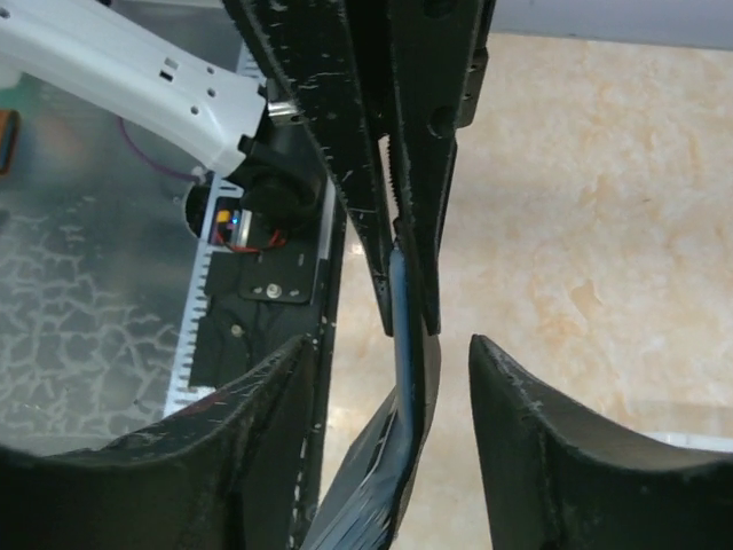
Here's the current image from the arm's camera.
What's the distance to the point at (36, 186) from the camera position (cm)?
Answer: I'd estimate 52.7 centimeters.
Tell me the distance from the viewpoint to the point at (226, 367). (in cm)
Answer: Estimated at 46.2 centimeters.
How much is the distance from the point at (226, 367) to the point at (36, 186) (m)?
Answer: I'd say 0.279 meters.
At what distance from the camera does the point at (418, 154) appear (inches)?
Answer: It's roughly 5.4 inches from the lens.
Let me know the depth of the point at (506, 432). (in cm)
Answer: Looks like 7.8 centimeters.
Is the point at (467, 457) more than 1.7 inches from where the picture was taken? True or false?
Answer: True
